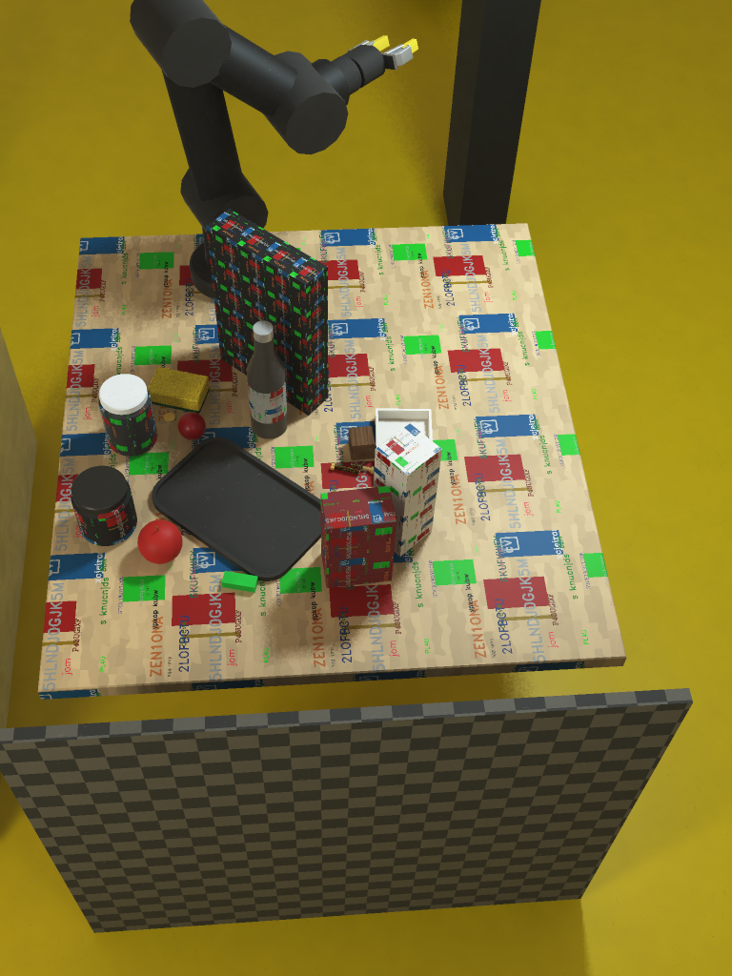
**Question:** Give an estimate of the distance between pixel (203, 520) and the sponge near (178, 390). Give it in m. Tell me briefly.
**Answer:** Close to 0.25 m.

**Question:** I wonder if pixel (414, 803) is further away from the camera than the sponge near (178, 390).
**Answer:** No.

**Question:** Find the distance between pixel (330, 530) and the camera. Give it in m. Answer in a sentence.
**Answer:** I'd say 1.65 m.

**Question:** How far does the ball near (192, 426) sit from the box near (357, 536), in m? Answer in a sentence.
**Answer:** My estimate is 0.39 m.

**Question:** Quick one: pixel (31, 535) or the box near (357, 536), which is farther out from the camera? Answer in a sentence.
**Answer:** Pixel (31, 535) is deeper.

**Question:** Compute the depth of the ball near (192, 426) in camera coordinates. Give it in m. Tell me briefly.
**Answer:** Depth: 1.90 m.

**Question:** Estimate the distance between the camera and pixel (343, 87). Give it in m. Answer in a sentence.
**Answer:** I'd estimate 1.85 m.

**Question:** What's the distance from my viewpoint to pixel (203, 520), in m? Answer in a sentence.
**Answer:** The camera is 1.84 m from pixel (203, 520).

